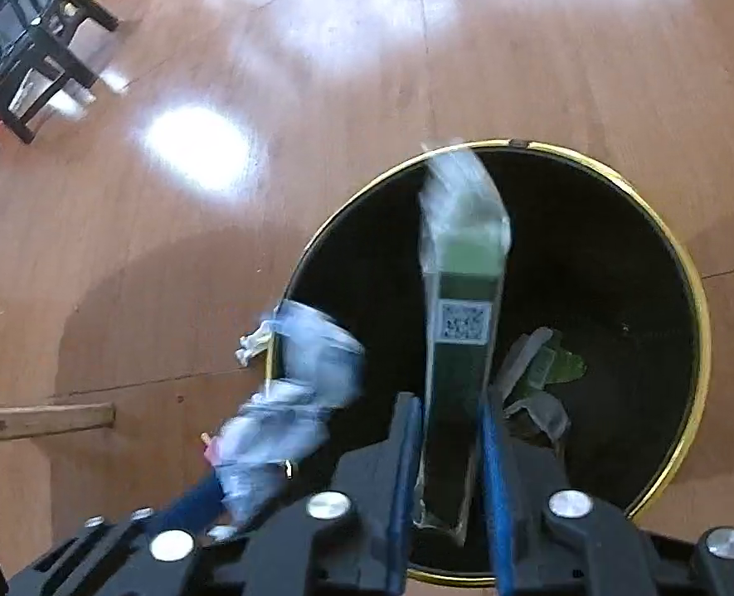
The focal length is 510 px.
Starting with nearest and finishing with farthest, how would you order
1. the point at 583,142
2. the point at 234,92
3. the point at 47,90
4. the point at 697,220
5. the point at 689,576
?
1. the point at 689,576
2. the point at 697,220
3. the point at 583,142
4. the point at 234,92
5. the point at 47,90

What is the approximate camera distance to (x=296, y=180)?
2.323 ft

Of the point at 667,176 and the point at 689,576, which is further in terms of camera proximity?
the point at 667,176

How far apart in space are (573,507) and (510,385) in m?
0.380

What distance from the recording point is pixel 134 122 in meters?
1.042

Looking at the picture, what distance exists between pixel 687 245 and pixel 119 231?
3.047 ft

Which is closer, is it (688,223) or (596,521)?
(596,521)

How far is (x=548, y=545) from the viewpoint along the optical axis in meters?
0.070

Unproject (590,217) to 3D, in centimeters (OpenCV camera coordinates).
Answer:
(13.6, -5.0, 29.0)

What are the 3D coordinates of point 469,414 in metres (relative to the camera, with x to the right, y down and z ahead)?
(0.022, 0.025, 0.108)

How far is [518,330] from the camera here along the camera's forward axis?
0.457 meters

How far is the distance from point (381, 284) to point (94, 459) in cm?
67.5

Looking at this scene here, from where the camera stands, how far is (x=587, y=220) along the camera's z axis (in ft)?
0.963

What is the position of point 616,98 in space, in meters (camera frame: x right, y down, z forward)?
(0.291, -0.241, 0.522)

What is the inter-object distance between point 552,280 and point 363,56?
52.6cm

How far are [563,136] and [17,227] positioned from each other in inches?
57.08

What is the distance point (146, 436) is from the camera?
2.271 ft

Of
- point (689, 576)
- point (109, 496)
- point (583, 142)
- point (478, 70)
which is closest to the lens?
point (689, 576)

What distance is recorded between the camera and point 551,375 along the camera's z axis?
1.459ft

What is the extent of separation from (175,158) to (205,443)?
0.533 m

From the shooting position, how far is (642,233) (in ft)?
0.787

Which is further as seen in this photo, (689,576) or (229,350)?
(229,350)

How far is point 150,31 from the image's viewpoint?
4.071 feet
